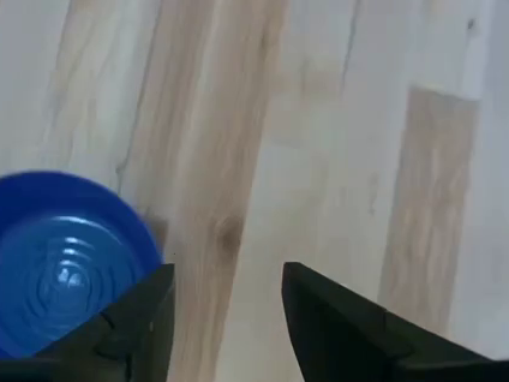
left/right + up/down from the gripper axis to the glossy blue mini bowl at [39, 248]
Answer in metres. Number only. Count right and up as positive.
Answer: [-0.100, -0.037]
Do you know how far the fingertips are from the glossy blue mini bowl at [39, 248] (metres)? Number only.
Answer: 0.148
